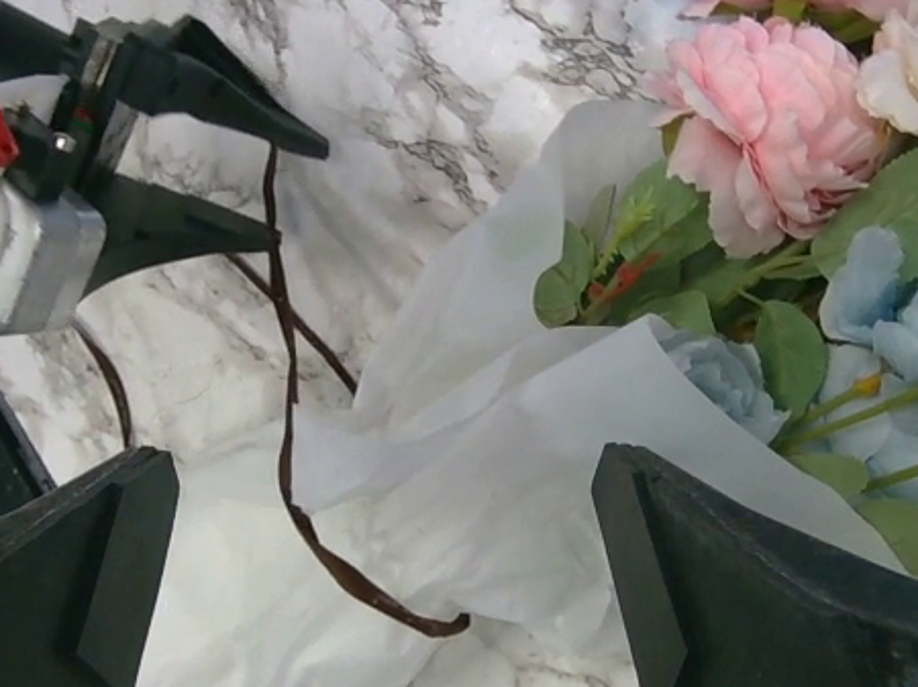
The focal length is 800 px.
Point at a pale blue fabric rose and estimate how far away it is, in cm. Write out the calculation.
Pixel: (721, 365)
Edge pixels: (682, 330), (784, 421)
Span in pixels = √((784 - 682)² + (421 - 330)²) = 137 px
Actual span ≈ 3.9 cm
Depth = focal length · actual span / span in pixels = 800 · 3.9 / 137 = 22.8 cm
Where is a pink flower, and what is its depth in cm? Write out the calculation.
Pixel: (780, 141)
Edge pixels: (728, 23), (808, 236)
Span in pixels = √((808 - 728)² + (236 - 23)²) = 228 px
Actual span ≈ 6.7 cm
Depth = focal length · actual span / span in pixels = 800 · 6.7 / 228 = 23.5 cm
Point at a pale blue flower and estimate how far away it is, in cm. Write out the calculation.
Pixel: (861, 294)
Edge pixels: (845, 339), (891, 231)
Span in pixels = √((891 - 845)² + (339 - 231)²) = 117 px
Actual span ≈ 3.1 cm
Depth = focal length · actual span / span in pixels = 800 · 3.1 / 117 = 21.2 cm
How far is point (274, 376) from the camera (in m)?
0.404
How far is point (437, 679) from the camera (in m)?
0.352
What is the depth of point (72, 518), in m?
0.106
